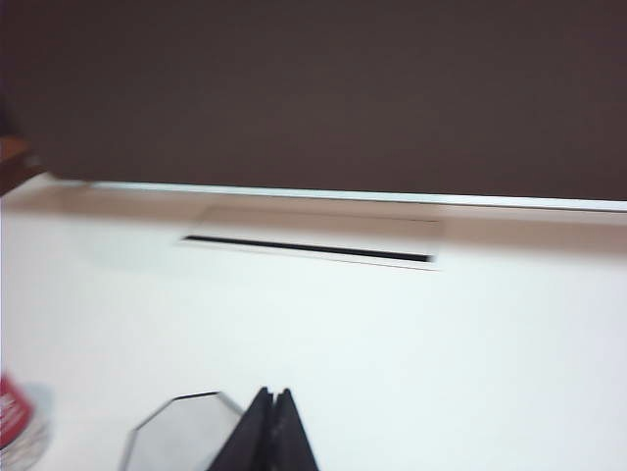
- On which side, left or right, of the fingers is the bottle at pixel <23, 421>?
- left
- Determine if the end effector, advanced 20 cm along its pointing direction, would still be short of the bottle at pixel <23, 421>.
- no
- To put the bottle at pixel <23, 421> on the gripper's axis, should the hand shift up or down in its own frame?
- down
